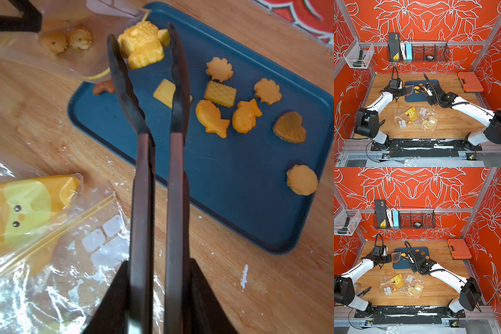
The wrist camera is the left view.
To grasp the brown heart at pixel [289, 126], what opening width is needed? about 47mm
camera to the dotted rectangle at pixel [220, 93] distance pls about 303mm
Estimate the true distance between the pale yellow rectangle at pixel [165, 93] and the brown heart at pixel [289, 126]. about 201mm
